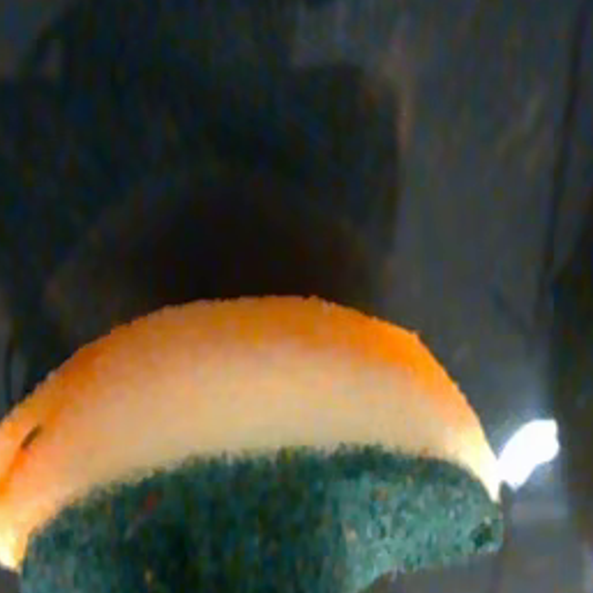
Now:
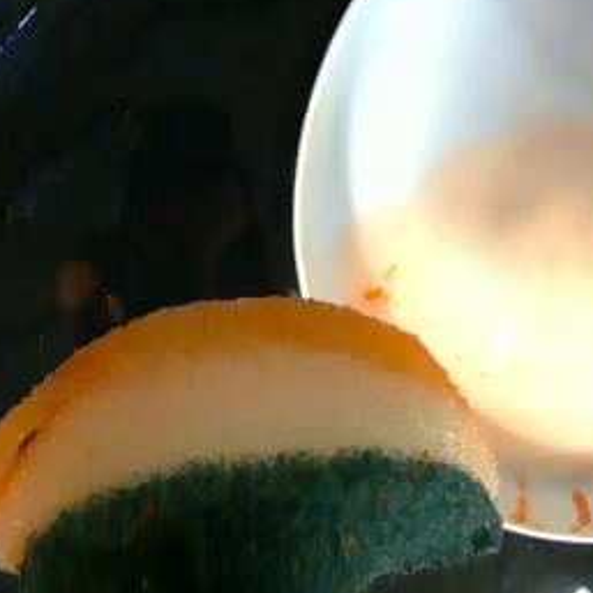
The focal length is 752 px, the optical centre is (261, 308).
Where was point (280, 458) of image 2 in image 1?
moved
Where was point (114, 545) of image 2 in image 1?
on the gripper
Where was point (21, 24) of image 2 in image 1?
out of view
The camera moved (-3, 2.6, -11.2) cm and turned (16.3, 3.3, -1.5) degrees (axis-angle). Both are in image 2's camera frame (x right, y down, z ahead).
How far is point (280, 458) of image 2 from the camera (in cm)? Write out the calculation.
Match in image 1: it moved, so can't triangulate
Depth ≈ 7.4 cm
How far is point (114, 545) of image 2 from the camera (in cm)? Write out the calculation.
Match in image 1: it moves with the camera, so can't triangulate
Depth ≈ 7.2 cm
